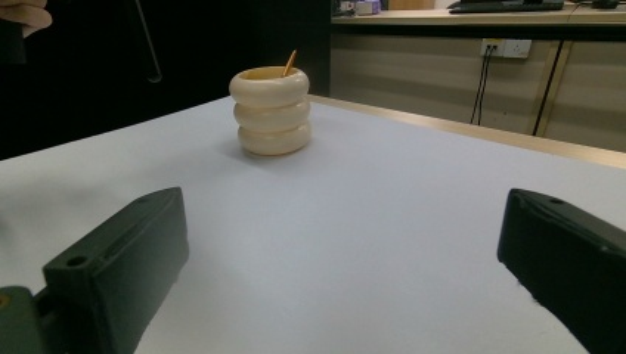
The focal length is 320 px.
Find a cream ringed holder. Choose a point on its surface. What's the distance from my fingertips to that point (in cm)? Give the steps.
Where the fingertips would meet: pixel (338, 195), depth ≈ 11.2 cm
Cream ringed holder: pixel (272, 111), depth ≈ 39.0 cm
Ahead = object depth - fingertip depth = 39.0 - 11.2 = 27.8 cm
Right of the fingertips ≈ -5.8 cm
Down from the fingertips ≈ -8.6 cm
Total distance = √(ahead² + right² + down²) = √(27.8² + (-5.8)² + (-8.6)²) = 29.7 cm
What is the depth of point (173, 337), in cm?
20.1
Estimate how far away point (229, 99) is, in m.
0.68
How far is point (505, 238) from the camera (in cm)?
8.7
